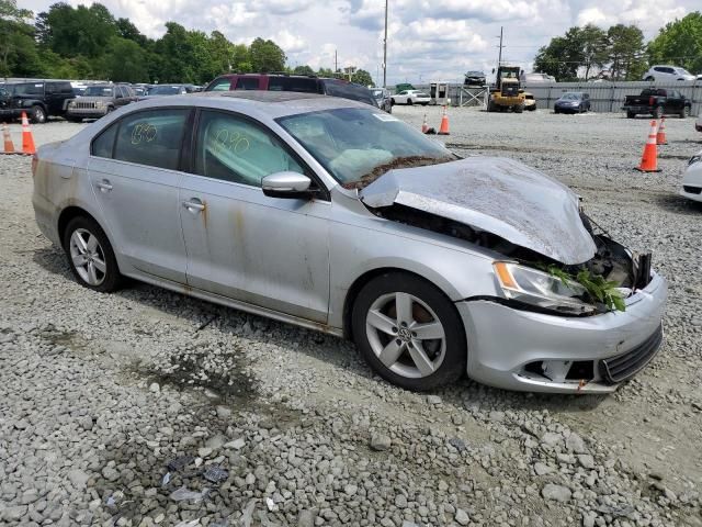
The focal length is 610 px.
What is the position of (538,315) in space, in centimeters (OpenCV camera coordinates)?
(94, 26, 303)

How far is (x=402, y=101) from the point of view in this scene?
167 ft

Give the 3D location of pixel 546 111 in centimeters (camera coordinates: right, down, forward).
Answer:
(1366, -1060, 4228)

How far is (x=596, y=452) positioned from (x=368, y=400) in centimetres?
121

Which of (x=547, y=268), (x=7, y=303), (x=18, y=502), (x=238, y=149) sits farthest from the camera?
(x=7, y=303)

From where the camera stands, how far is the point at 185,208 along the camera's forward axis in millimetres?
4152

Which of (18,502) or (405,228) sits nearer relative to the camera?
(18,502)

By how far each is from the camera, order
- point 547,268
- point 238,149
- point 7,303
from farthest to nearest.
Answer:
point 7,303, point 238,149, point 547,268

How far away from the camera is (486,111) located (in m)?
40.5

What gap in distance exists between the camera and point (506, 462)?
2.90m

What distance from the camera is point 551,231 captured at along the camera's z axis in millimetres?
3320

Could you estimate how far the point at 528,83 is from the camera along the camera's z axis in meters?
48.0

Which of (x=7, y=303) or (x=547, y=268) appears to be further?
(x=7, y=303)

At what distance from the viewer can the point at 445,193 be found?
339cm

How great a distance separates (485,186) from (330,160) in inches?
38.1

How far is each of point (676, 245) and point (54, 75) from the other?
83.1 metres

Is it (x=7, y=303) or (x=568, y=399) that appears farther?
(x=7, y=303)

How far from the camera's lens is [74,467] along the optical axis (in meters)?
2.82

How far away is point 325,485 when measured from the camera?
2723mm

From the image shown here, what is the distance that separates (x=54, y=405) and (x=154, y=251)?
145 centimetres

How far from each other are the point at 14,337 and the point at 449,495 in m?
3.16

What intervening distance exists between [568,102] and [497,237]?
1482 inches

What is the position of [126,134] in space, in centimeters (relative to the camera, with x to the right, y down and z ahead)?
(-174, -100, 469)
